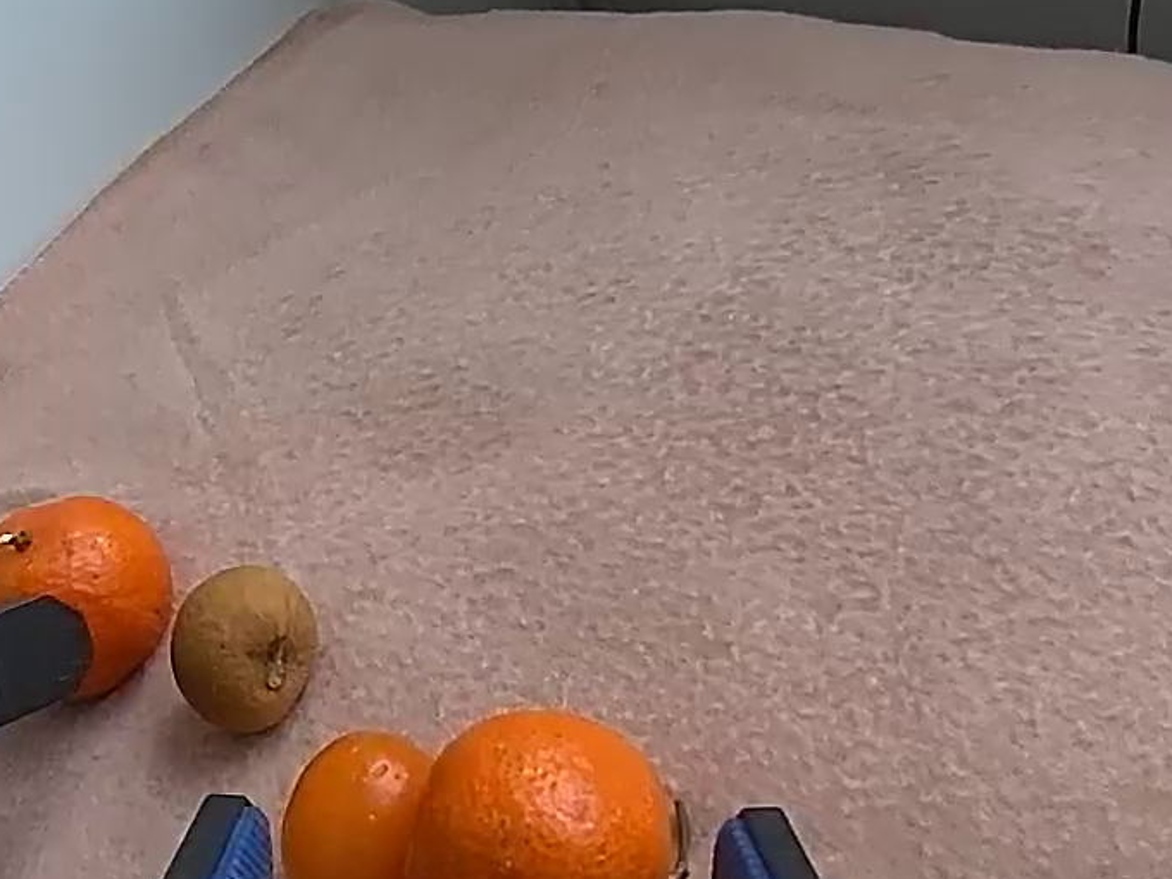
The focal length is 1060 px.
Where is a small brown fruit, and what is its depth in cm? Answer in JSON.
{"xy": [249, 631], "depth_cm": 16.9}
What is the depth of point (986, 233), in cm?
17.6
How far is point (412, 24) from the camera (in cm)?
31.6
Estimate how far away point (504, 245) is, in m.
0.228
